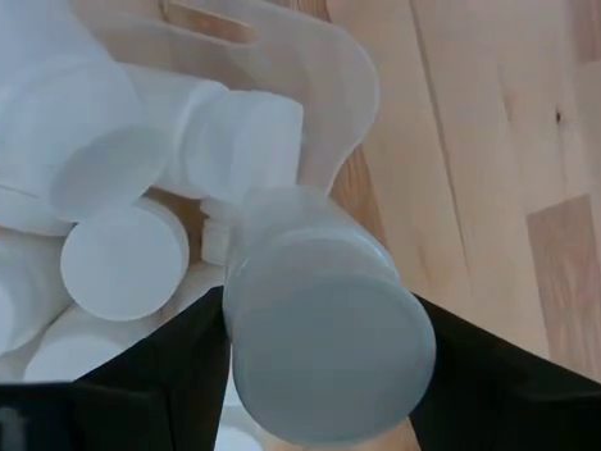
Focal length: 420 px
The scene depth at the white cap at (124, 256) is 12.6 centimetres.
The width of the white cap at (124, 256) is 3.8 centimetres.
